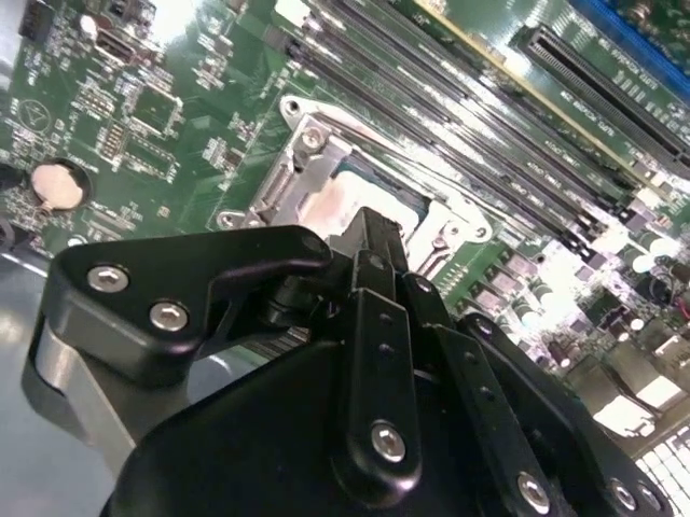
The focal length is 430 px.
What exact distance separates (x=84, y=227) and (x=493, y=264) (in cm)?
18.5

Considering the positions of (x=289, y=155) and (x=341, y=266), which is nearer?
(x=341, y=266)

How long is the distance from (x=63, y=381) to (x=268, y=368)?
0.035m

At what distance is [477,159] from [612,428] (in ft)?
0.466

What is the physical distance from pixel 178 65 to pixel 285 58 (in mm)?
41

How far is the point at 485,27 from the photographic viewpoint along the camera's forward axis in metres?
0.153

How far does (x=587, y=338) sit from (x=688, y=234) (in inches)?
2.55

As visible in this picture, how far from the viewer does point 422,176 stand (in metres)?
0.174

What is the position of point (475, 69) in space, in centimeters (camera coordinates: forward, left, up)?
(15.8, -4.9, 7.0)

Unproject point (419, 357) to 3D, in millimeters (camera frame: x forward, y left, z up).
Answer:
(103, -19, -24)

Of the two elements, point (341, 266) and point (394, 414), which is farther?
point (341, 266)

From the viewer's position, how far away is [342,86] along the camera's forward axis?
0.528 ft

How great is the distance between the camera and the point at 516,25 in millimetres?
153

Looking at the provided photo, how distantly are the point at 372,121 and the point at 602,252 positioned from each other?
4.22 inches

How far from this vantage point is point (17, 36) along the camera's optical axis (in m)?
0.161

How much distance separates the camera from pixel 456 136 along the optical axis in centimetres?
16.8

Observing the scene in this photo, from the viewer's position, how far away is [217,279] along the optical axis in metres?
0.084

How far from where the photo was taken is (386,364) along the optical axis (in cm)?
7.9

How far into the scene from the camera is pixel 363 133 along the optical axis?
0.550ft

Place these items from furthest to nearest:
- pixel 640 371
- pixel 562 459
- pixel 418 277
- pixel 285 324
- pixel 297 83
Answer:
pixel 640 371 > pixel 297 83 > pixel 418 277 > pixel 285 324 > pixel 562 459

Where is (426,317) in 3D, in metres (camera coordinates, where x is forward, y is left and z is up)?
(0.110, -0.021, -0.016)

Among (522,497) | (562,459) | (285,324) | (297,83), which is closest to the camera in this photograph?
(522,497)

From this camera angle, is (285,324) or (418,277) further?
(418,277)
